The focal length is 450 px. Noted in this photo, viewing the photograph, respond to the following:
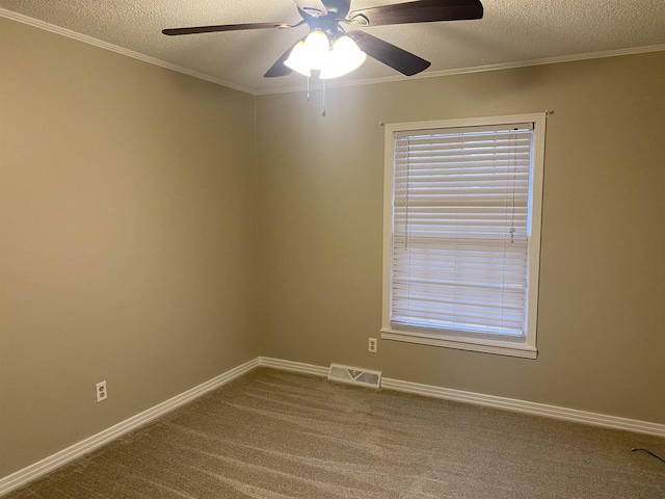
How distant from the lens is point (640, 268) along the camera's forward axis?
2.84 m

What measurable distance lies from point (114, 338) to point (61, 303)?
0.43 metres

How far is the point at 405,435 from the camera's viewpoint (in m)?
2.89

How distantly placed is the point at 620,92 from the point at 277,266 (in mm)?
2802

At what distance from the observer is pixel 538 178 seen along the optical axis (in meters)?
3.03

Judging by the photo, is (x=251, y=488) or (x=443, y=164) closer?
(x=251, y=488)

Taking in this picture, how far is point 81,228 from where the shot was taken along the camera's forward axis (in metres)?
2.60

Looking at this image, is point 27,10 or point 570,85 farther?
point 570,85

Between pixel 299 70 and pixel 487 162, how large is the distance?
5.47 ft

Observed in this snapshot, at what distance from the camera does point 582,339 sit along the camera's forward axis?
3.02 m

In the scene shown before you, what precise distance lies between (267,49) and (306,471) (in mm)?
2495

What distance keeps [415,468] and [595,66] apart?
8.86 ft

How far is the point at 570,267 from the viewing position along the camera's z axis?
301 centimetres

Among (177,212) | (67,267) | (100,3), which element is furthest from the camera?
(177,212)

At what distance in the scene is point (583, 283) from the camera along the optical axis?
2.98 meters

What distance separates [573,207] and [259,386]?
2.67m

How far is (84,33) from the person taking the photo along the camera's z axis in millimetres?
2518

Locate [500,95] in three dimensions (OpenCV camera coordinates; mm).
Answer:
(1157, -1064, 3098)

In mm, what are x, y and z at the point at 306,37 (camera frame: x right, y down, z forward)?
(-112, -892, 1894)

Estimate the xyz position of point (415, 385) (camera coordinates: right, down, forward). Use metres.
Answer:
(0.65, 1.07, 3.53)

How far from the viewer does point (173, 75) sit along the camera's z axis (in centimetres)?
311

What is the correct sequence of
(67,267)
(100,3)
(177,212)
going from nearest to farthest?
1. (100,3)
2. (67,267)
3. (177,212)

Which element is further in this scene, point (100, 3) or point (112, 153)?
point (112, 153)
